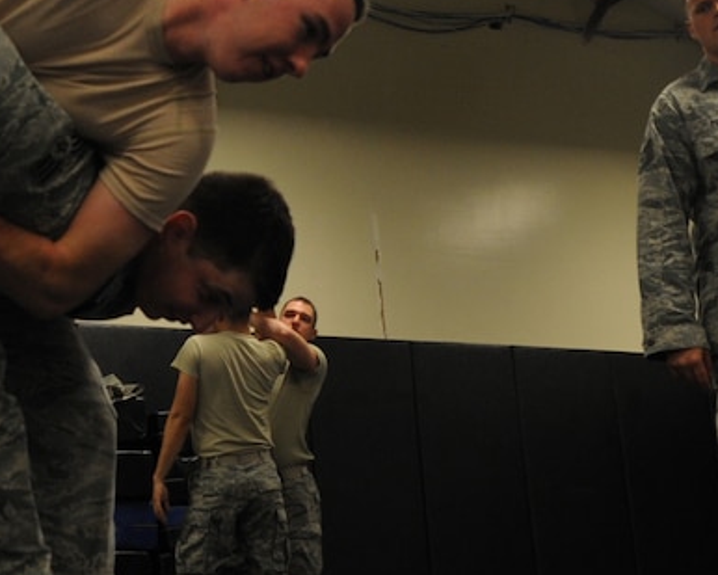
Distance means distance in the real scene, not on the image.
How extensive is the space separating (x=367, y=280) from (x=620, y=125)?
206 centimetres

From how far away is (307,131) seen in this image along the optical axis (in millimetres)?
7882

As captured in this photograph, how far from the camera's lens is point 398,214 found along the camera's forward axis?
7995 mm

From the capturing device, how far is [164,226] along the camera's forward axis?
165 centimetres

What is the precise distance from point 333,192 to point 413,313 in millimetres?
786

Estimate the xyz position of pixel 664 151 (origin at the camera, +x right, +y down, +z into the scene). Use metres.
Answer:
(0.65, -0.29, 3.12)

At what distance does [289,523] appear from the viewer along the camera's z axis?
17.1ft

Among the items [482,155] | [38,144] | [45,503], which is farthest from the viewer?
[482,155]

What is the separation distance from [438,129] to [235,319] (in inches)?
262

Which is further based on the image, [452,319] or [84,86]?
[452,319]

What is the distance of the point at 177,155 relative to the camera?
5.15 ft

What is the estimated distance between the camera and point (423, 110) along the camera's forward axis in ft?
27.0

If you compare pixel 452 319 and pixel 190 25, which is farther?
pixel 452 319

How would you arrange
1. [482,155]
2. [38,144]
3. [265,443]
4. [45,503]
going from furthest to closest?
[482,155], [265,443], [45,503], [38,144]

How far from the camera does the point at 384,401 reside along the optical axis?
684 cm

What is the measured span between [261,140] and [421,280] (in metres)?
1.16

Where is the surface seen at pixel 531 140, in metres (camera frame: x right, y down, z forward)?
(1.01, -0.86, 8.53)

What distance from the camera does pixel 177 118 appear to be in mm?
1595

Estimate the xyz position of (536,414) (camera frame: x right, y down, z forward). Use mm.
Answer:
(875, 624, 7253)

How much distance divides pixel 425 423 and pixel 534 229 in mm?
1892

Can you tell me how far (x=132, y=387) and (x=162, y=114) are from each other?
4.40 meters

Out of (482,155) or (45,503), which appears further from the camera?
(482,155)

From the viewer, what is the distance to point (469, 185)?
27.1 ft
